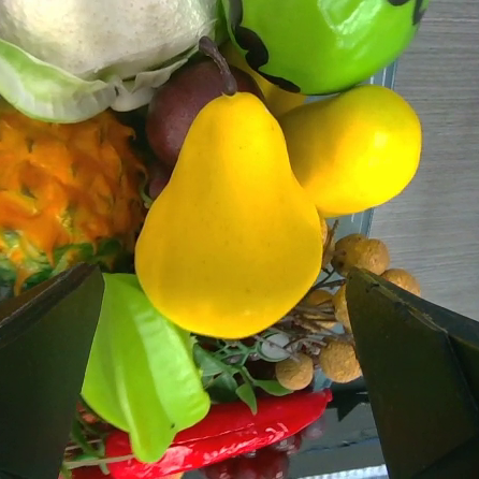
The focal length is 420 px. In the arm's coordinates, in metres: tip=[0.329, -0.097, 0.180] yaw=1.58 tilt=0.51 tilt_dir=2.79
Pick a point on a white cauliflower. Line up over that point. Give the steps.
White cauliflower: at (115, 23)
Going straight down, the gripper lands at: (222, 275)
Error right in the picture ≈ -0.031 m
Error up in the picture ≈ 0.082 m
Picture right, in the arm's axes = (cos(yaw), sin(yaw)) = (cos(1.58), sin(1.58)) = (-0.009, 1.000)
Picture up, in the arm's axes = (-sin(yaw), cos(yaw)) = (-1.000, -0.009)
Move = error right × picture right + error up × picture up = -0.031 × (-0.009, 1.000) + 0.082 × (-1.000, -0.009) = (-0.082, -0.032) m
Target = tip + move = (0.329, -0.097) + (-0.082, -0.032) = (0.247, -0.129) m
Length of the move = √((-0.082)² + (-0.032)²) = 0.088 m
Lined up before the move (within 0.02 m)? 0.088 ≥ 0.02, so no
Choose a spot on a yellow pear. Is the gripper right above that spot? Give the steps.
Yellow pear: at (229, 243)
Going straight down, the gripper lands at: (222, 275)
Error right in the picture ≈ 0.002 m
Error up in the picture ≈ 0.013 m
Picture right, in the arm's axes = (cos(yaw), sin(yaw)) = (cos(1.58), sin(1.58)) = (-0.009, 1.000)
Picture up, in the arm's axes = (-sin(yaw), cos(yaw)) = (-1.000, -0.009)
Move = error right × picture right + error up × picture up = 0.002 × (-0.009, 1.000) + 0.013 × (-1.000, -0.009) = (-0.013, 0.002) m
Target = tip + move = (0.329, -0.097) + (-0.013, 0.002) = (0.316, -0.095) m
Length of the move = √((-0.013)² + 0.002²) = 0.013 m
Lined up (within 0.02 m)? 0.013 < 0.02, so yes
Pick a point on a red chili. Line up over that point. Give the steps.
Red chili: at (229, 431)
Going straight down, the gripper lands at: (222, 275)
Error right in the picture ≈ 0.010 m
Error up in the picture ≈ -0.120 m
Picture right, in the arm's axes = (cos(yaw), sin(yaw)) = (cos(1.58), sin(1.58)) = (-0.009, 1.000)
Picture up, in the arm's axes = (-sin(yaw), cos(yaw)) = (-1.000, -0.009)
Move = error right × picture right + error up × picture up = 0.010 × (-0.009, 1.000) + (-0.120) × (-1.000, -0.009) = (0.120, 0.011) m
Target = tip + move = (0.329, -0.097) + (0.120, 0.011) = (0.449, -0.086) m
Length of the move = √(0.120² + 0.011²) = 0.121 m
Lined up before the move (within 0.02 m)? 0.121 ≥ 0.02, so no
